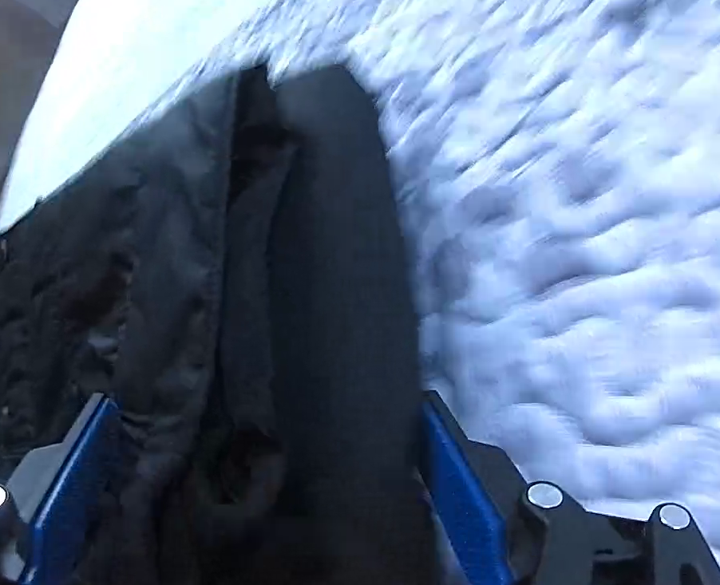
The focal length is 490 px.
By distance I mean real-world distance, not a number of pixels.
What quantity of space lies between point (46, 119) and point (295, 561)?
83.7cm

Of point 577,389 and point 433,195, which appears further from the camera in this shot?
point 433,195

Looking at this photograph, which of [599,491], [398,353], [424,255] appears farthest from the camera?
[424,255]

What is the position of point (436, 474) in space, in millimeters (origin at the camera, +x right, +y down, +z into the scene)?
(18, 39, 100)

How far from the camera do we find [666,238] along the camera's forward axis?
0.332 feet

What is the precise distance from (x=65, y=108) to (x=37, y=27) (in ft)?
5.47

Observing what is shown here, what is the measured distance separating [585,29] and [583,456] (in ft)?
0.41

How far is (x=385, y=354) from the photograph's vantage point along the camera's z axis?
12.2cm

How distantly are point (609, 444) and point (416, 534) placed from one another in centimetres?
4.9

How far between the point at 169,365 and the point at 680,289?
132 millimetres

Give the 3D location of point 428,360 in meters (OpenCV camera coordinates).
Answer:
(0.019, 0.018, 0.132)

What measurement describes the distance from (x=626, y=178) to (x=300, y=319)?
0.312 feet

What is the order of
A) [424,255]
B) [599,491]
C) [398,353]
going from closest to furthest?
[599,491] < [398,353] < [424,255]

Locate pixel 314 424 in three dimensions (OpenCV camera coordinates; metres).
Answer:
(-0.010, 0.033, 0.119)

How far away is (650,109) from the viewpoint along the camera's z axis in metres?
0.11

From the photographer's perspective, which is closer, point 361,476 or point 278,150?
point 361,476

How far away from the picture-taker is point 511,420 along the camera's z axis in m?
0.11

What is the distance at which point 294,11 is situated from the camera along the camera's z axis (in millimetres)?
253

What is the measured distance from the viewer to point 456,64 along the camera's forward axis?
0.527 ft

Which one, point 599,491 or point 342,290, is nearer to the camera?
point 599,491

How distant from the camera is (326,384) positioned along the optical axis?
122 mm

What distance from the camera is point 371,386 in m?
0.12

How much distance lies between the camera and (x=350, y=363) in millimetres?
122
